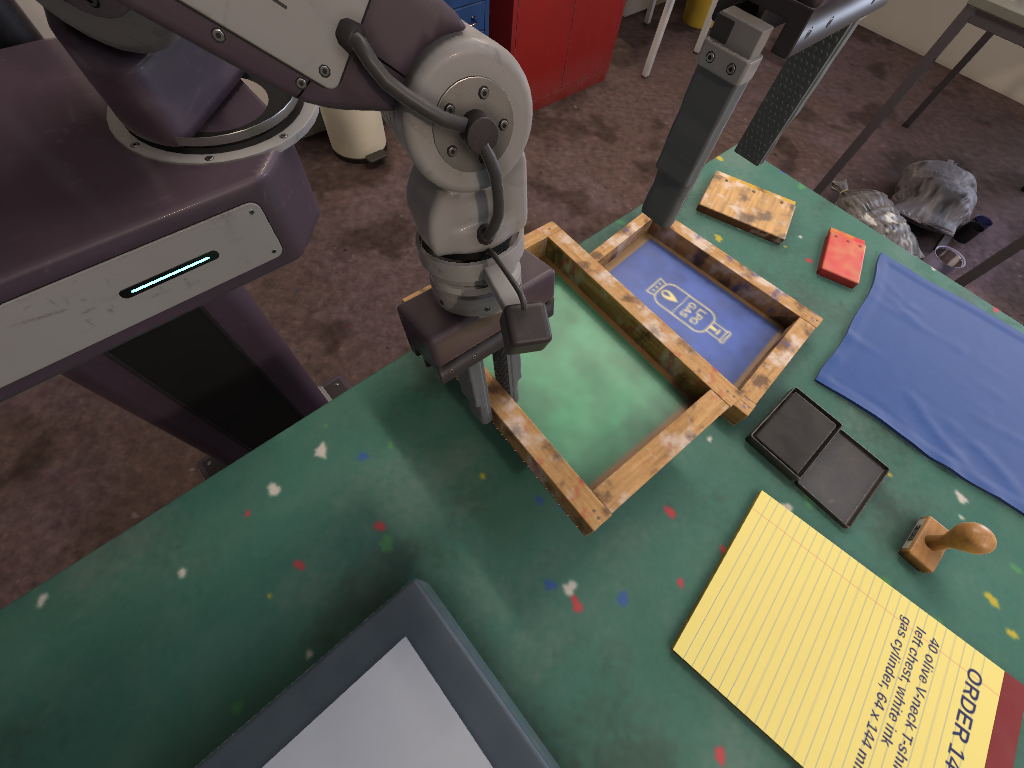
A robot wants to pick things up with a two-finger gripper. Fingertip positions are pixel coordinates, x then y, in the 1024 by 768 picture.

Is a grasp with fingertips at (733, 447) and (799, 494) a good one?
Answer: No

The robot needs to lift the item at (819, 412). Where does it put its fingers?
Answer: [[758, 412], [820, 459]]

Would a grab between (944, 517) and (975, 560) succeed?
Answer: Yes

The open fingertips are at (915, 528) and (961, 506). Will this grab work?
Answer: No

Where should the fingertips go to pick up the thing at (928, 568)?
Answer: [[951, 509], [961, 571]]

